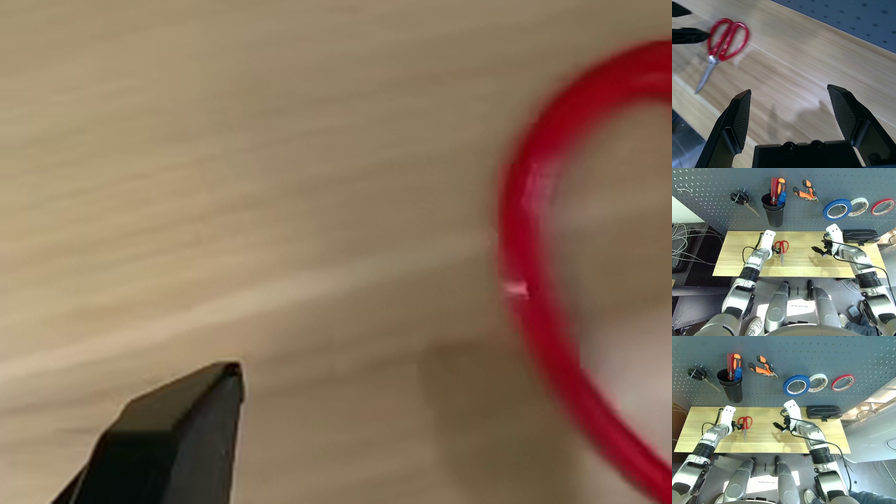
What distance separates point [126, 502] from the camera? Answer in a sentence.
The distance between the lens and point [126, 502] is 0.095 meters.
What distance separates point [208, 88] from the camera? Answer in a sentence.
The distance between the lens and point [208, 88] is 0.165 meters.
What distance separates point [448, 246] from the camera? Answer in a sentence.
The distance between the lens and point [448, 246] is 0.154 meters.
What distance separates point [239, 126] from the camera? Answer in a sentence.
The distance between the lens and point [239, 126] is 0.163 meters.
